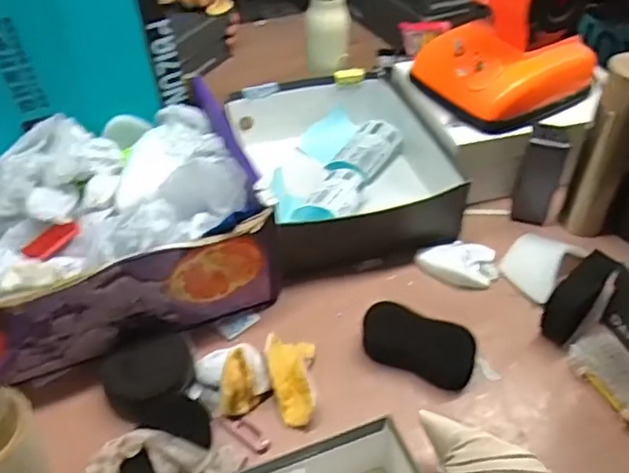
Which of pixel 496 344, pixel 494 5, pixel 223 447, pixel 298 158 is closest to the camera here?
pixel 223 447

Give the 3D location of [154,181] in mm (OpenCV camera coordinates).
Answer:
(-187, -64, 737)

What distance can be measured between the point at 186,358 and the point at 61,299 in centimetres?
14.2

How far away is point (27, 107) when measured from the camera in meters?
0.765

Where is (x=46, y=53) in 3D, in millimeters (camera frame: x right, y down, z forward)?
(-309, -212, 731)

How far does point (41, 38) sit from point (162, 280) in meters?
0.319

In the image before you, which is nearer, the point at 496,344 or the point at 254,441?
the point at 254,441

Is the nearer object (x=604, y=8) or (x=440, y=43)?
(x=440, y=43)

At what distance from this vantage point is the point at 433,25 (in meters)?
1.034

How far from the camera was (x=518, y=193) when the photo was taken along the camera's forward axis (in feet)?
2.743

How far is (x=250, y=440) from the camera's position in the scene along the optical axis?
0.627 meters

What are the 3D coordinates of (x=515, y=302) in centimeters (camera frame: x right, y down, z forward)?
(23.9, 7.8, 74.4)

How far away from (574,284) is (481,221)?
0.188 meters

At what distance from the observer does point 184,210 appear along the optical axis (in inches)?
27.10

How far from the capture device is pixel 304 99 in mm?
954

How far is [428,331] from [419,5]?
2.226ft

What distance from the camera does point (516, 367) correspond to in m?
0.679

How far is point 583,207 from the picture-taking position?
2.643 ft

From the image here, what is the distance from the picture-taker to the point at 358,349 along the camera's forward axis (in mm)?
701

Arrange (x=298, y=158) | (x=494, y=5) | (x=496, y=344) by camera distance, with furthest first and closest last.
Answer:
(x=298, y=158), (x=494, y=5), (x=496, y=344)

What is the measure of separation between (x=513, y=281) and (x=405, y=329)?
6.67 inches

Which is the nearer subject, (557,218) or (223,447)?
(223,447)

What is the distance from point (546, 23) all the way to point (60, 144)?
0.639 m
